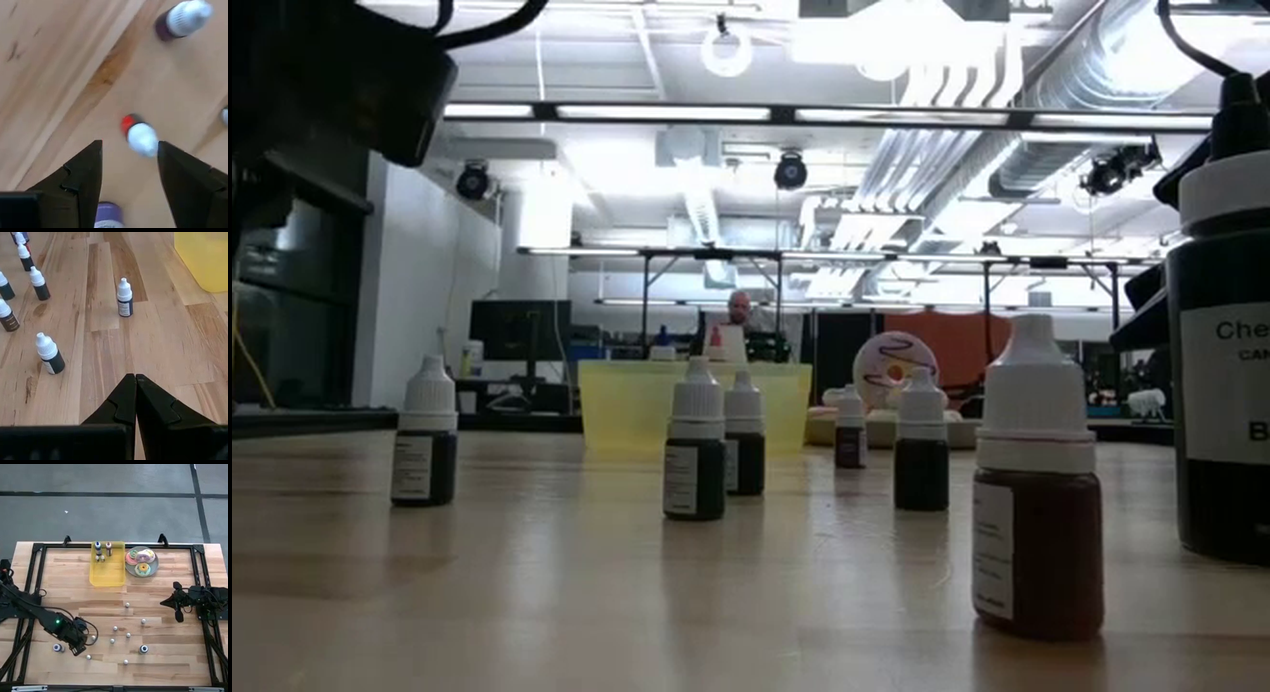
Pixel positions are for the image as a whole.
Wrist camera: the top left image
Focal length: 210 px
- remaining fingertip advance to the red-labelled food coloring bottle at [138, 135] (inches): 0.6
